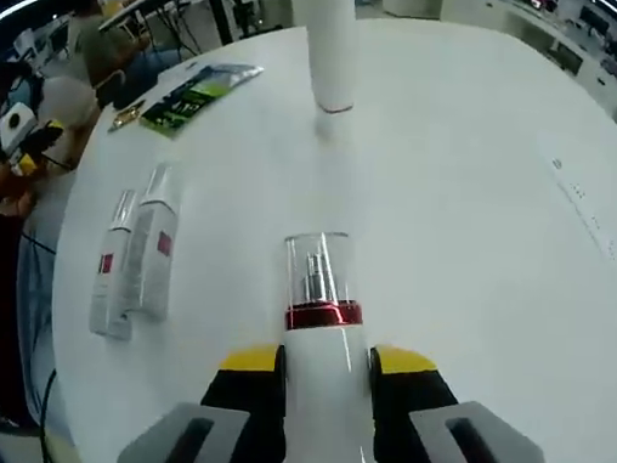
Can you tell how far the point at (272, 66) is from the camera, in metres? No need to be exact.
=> Approx. 0.31 m
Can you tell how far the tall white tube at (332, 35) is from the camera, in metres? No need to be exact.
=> Approx. 0.13 m
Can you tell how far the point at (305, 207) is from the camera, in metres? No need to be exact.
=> Approx. 0.19 m
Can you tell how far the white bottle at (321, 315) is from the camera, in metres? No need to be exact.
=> Approx. 0.11 m
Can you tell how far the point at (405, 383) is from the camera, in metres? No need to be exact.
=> Approx. 0.07 m
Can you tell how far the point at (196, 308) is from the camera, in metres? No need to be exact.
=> Approx. 0.16 m
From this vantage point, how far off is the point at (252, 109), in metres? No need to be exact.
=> Approx. 0.25 m
